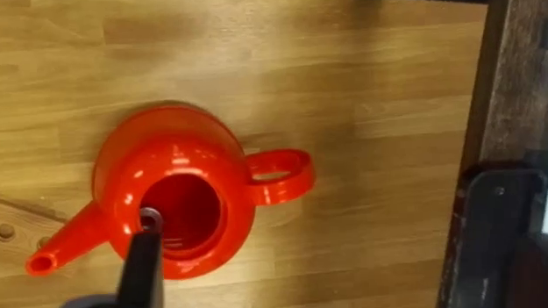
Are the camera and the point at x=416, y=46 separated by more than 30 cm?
yes
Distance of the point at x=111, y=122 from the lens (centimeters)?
around 44.3 cm
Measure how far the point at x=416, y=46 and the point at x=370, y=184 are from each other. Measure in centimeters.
around 10.8 cm
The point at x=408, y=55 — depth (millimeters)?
around 482 mm
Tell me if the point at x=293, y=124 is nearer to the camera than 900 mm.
yes
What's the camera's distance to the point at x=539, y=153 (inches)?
around 11.4 in
